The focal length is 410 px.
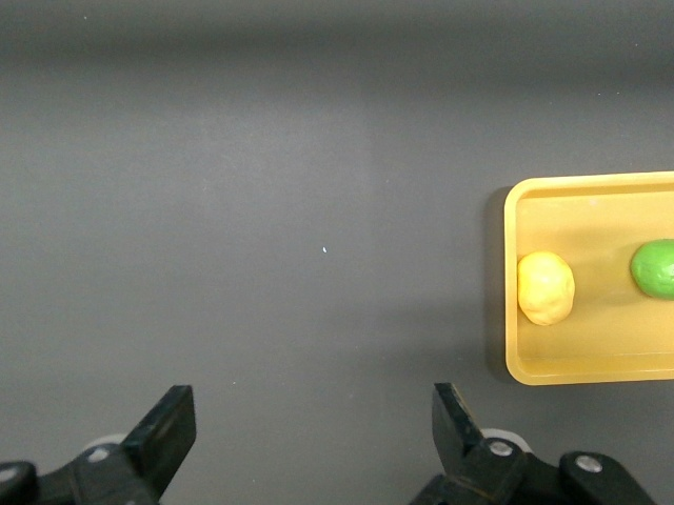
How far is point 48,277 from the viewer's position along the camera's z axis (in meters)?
0.55

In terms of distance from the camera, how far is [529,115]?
51.8 centimetres

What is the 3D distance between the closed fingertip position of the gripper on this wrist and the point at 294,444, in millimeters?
447

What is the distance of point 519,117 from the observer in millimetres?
519

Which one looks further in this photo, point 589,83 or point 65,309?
point 65,309

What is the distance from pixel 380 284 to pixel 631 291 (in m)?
0.33

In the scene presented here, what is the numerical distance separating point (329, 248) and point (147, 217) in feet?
0.80

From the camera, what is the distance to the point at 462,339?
54.5cm

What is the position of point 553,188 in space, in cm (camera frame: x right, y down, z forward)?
(26.5, -8.5, 50.4)

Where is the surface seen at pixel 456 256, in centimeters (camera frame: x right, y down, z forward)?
(15.3, -0.1, 53.6)

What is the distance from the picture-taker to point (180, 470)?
569mm

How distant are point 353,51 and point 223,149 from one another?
0.21 metres

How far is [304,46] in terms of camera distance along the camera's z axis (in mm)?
516

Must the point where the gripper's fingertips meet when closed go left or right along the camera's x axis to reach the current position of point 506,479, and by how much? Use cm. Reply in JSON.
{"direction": "right", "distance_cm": 4.9}

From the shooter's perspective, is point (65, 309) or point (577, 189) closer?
point (577, 189)

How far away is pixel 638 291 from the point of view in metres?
0.53

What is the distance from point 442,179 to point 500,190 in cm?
7.7

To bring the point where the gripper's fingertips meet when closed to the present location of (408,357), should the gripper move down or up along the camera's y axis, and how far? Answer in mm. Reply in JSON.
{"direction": "down", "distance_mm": 73}

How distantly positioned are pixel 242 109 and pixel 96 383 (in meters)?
0.42

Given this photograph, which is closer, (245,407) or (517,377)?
(517,377)

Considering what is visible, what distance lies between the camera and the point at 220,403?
0.56m

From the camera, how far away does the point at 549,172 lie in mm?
524

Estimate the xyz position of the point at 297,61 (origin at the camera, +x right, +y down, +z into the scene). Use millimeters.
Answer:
(-55, -249, 518)

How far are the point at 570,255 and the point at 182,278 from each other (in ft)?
1.68

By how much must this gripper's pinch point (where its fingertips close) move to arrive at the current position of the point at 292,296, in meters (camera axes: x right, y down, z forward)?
(-0.054, -0.010, 0.379)
